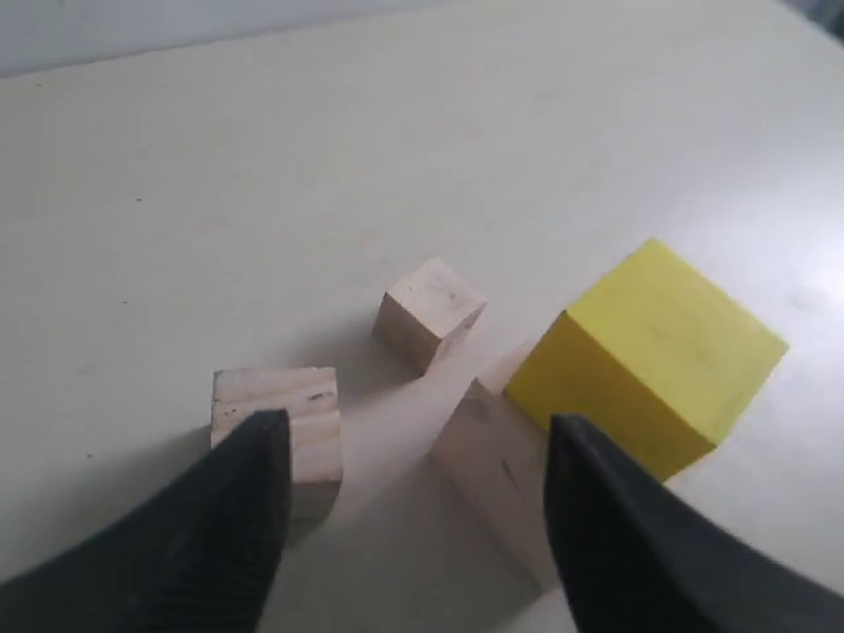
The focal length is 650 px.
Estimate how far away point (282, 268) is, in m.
0.36
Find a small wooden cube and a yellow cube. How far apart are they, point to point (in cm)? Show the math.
Small wooden cube: pixel (429, 310), depth ≈ 32.0 cm
Yellow cube: pixel (654, 355), depth ≈ 20.5 cm
Gap across the image ≈ 7.0 cm
Depth gap = 32.0 - 20.5 = 11.5 cm
Distance = sqrt(gap across the image^2 + depth gap^2) = sqrt(7.0^2 + 11.5^2) = 13.5 cm
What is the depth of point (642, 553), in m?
0.08
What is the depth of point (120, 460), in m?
0.28
